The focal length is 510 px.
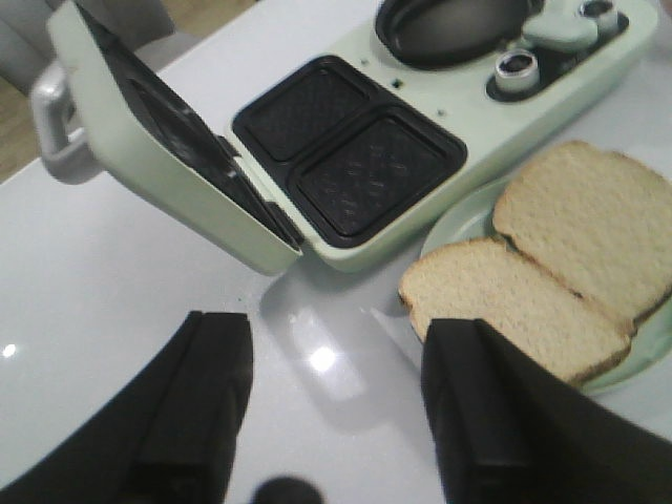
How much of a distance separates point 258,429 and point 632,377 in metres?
0.263

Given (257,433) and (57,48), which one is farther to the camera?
(257,433)

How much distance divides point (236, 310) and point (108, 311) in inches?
6.09

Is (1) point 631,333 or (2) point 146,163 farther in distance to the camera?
(1) point 631,333

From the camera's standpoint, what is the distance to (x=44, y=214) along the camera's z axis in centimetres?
67.5

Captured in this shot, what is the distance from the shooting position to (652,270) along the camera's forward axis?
13.47 inches

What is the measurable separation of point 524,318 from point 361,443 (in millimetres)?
143

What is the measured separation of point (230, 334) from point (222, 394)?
0.019 m

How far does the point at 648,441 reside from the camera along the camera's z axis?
0.069m

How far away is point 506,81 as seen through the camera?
0.410m

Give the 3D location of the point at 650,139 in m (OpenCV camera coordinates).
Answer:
(0.255, -0.073, 0.423)

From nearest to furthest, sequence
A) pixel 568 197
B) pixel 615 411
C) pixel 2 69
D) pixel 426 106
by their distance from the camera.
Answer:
pixel 615 411
pixel 568 197
pixel 426 106
pixel 2 69

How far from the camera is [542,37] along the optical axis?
15.81 inches

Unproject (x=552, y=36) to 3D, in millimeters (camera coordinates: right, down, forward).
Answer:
(163, -145, 393)

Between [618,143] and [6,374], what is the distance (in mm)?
622

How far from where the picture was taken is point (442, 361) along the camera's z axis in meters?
0.098

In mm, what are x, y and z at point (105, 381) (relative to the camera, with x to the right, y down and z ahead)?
(-213, 141, 479)

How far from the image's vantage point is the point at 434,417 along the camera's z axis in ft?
0.333

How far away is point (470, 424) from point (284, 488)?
32.8cm

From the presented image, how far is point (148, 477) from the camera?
0.233 feet

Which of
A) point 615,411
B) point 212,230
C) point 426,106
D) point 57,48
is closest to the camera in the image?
point 212,230

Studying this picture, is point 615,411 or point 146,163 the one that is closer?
point 146,163

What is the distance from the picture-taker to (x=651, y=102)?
1.452 ft
